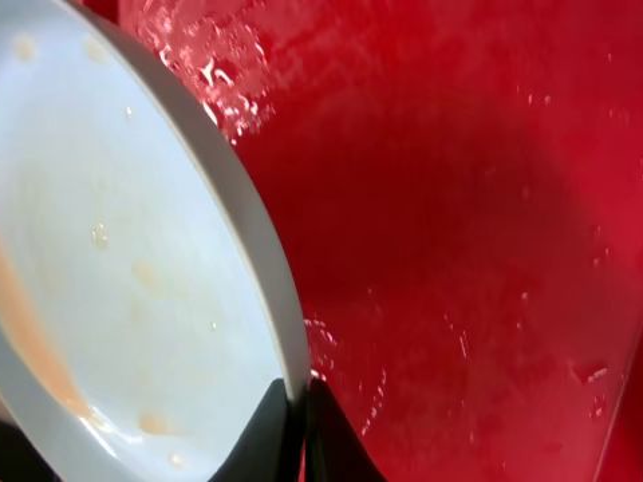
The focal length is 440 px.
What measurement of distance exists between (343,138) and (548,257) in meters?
0.106

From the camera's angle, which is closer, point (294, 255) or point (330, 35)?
point (330, 35)

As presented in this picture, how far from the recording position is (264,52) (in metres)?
0.212

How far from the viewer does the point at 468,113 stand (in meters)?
0.192

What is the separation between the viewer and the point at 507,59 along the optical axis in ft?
0.604

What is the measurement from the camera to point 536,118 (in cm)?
18.5

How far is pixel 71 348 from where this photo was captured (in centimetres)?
14.5

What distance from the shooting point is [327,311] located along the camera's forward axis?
22.7cm

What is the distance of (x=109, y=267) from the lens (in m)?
0.124

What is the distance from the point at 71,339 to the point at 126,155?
0.077 m

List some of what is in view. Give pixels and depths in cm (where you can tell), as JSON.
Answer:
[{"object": "plate", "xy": [87, 255]}, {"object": "wet tray", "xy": [490, 229], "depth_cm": 19.8}]

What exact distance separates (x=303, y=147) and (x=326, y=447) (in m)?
0.170

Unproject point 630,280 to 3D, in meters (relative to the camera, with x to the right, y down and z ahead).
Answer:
(0.128, 0.016, 0.186)

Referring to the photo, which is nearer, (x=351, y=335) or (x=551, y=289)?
(x=551, y=289)

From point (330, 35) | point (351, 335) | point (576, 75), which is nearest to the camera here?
point (576, 75)

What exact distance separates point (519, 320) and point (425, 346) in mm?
44

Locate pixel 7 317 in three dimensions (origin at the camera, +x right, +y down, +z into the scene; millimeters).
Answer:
(-114, 28, 150)

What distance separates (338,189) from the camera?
21.4 cm
